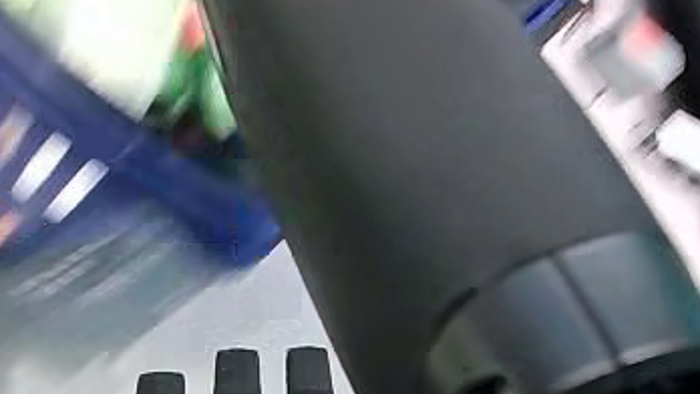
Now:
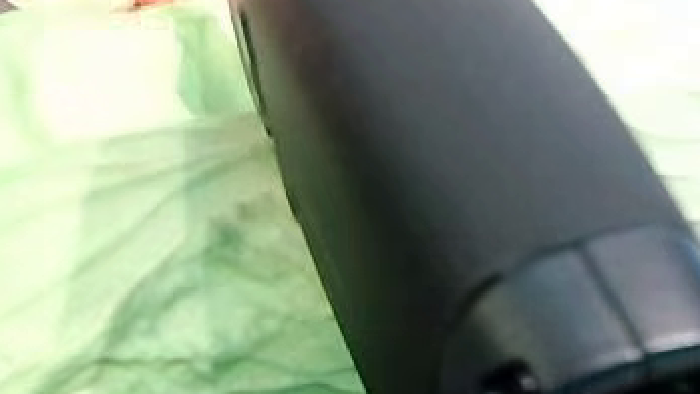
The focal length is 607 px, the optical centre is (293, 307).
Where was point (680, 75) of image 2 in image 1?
out of view
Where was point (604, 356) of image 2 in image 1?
on the gripper
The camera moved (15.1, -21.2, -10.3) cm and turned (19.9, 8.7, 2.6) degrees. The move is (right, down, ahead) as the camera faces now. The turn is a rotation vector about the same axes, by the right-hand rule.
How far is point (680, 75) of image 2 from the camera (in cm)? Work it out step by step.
Match in image 1: out of view, so can't triangulate
Depth by eye ≈ 10.2 cm
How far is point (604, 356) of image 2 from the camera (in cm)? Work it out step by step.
Match in image 1: it moves with the camera, so can't triangulate
Depth by eye ≈ 4.9 cm
